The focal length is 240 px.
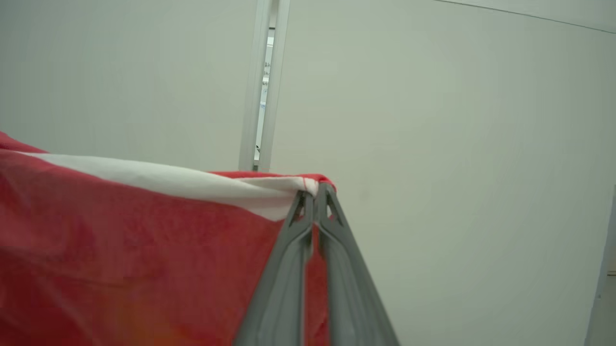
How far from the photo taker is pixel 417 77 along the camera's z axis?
639mm

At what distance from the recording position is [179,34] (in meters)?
0.64

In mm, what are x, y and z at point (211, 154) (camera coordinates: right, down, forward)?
(-261, -47, 647)

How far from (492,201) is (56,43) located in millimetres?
1318

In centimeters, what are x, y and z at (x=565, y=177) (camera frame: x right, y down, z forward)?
(72.8, 1.4, 64.1)

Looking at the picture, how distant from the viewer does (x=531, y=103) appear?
0.64 meters

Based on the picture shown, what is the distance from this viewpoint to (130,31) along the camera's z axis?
643mm

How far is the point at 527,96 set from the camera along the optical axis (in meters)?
0.64

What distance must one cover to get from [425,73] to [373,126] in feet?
0.66

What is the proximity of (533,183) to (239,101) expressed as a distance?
2.780ft

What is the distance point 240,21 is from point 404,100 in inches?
19.57

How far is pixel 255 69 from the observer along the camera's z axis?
2.105 feet

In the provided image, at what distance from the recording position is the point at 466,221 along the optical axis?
25.36 inches

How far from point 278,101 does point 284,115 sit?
4.2cm

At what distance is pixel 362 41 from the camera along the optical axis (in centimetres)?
63.7

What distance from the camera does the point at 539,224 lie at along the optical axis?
64.3 cm

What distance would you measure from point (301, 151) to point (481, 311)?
0.67 metres

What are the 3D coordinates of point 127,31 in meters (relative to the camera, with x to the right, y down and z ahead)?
(-0.505, -0.396, 0.643)
